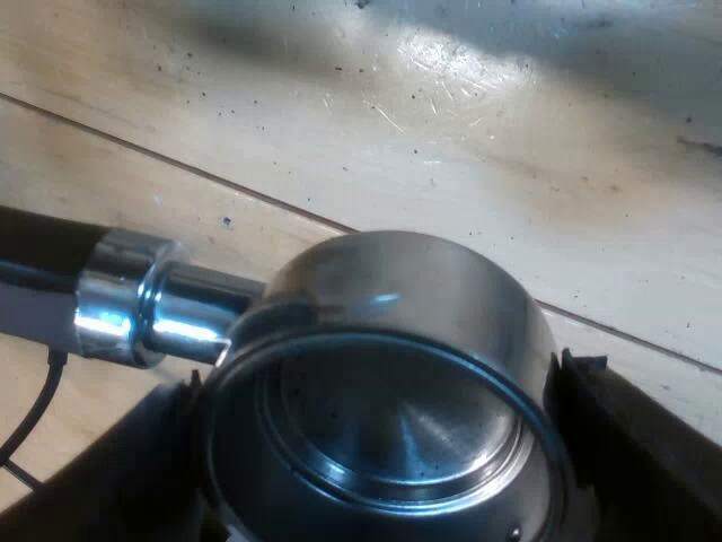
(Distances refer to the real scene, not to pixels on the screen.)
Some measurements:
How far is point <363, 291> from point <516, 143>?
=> 12.9 centimeters
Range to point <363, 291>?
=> 10.4 centimeters
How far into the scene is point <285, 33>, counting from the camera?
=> 23.2 centimeters
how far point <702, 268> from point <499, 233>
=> 6.2 centimeters
